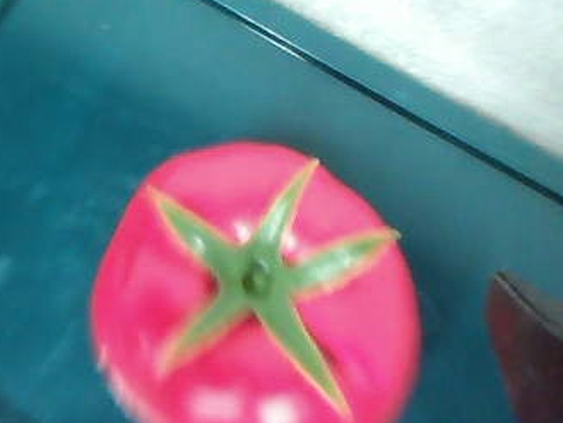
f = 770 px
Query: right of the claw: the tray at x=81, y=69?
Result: Nope
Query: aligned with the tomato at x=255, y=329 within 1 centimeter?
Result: Nope
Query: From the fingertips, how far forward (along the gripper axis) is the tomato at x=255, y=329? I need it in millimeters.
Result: 31 millimeters
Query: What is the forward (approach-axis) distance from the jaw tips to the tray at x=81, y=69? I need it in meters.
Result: 0.14 meters
